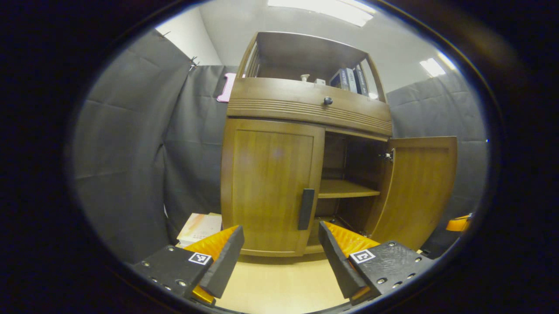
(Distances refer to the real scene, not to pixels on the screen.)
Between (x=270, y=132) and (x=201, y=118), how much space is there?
2.452 ft

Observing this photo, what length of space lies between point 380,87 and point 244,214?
77.8cm

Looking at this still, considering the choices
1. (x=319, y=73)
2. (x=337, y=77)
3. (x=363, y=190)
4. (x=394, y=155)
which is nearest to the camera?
(x=394, y=155)

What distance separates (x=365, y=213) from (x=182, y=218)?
113.9 centimetres

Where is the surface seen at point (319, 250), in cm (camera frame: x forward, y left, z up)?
(43.6, -16.9, -42.6)

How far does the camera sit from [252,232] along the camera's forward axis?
1.283 feet

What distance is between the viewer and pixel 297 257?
1.600 ft

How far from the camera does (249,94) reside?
0.37 meters

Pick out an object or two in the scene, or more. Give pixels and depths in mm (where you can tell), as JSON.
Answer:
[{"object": "table", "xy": [279, 283]}, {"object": "top shelf", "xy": [314, 78]}, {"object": "inner shelf", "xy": [345, 189], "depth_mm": 473}, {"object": "wooden shoe cabinet", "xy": [305, 109], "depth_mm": 378}, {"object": "dark vertical handle", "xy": [305, 209], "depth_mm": 362}]

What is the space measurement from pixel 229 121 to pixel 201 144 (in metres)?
0.61

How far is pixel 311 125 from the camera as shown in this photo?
38.0 centimetres

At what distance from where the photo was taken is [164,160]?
0.72 metres

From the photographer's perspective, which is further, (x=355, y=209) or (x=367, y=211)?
(x=355, y=209)

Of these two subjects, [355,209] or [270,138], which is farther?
[355,209]

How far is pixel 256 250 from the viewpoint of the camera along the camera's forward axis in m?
0.40

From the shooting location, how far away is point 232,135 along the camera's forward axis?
0.36m

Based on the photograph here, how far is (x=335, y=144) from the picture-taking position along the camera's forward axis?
763mm

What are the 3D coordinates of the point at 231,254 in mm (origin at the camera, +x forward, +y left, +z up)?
(93, 42, -98)
